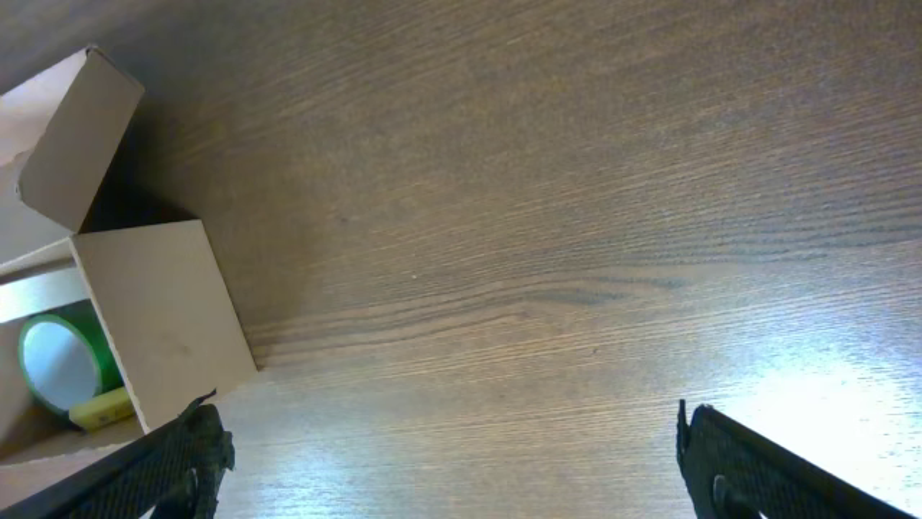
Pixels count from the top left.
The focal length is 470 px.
the box at (141, 268) approach depth from the gripper tips: 207 millimetres
end effector to the green tape roll axial: 226 millimetres
the yellow highlighter horizontal offset from tool tip: left by 269 millimetres
